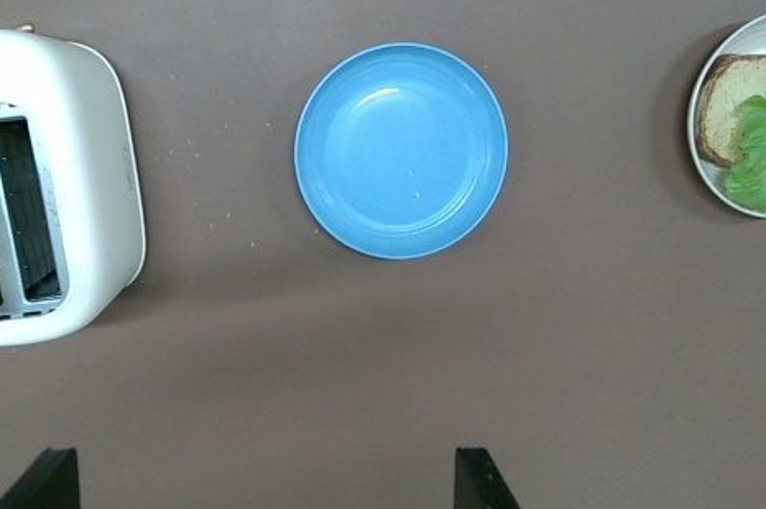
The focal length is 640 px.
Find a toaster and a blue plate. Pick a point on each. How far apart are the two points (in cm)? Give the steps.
Toaster: at (35, 102), depth ≈ 43.0 cm
Blue plate: at (400, 156), depth ≈ 60.5 cm
Gap across the image ≈ 27.3 cm
Depth gap = 60.5 - 43.0 = 17.5 cm
Straight-line distance = sqrt(gap across the image^2 + depth gap^2) = sqrt(27.3^2 + 17.5^2) = 32.4 cm
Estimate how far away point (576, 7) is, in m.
0.60
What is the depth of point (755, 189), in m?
0.62
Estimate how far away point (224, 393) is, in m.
0.64
